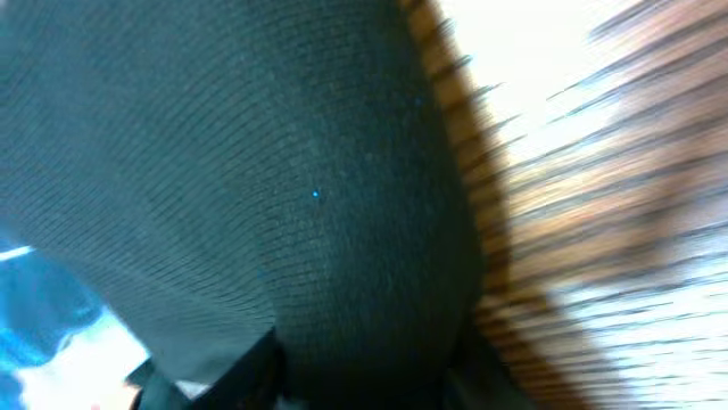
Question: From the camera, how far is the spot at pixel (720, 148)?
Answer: roughly 6.5 cm

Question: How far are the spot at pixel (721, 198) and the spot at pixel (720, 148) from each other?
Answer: roughly 1.0 cm

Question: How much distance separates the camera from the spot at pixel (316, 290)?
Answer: roughly 7.2 cm

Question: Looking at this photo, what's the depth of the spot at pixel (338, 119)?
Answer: roughly 6.8 cm

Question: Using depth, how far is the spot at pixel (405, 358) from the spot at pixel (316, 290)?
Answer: roughly 2.2 cm

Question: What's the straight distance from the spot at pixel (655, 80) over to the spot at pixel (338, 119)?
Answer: roughly 5.7 cm

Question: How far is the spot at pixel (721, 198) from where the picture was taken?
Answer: roughly 6.8 cm

